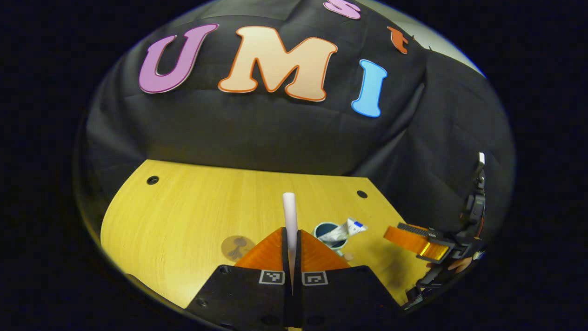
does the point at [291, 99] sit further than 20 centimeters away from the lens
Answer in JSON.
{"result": true}

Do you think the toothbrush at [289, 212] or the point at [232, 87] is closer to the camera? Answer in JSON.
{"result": "toothbrush at [289, 212]"}

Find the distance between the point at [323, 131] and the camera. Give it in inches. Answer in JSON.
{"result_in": 20.7}

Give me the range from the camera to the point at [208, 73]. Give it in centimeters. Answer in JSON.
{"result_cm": 30.3}

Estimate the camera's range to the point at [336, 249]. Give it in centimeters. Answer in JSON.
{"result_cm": 24.9}

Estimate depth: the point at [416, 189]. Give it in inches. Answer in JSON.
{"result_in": 23.5}

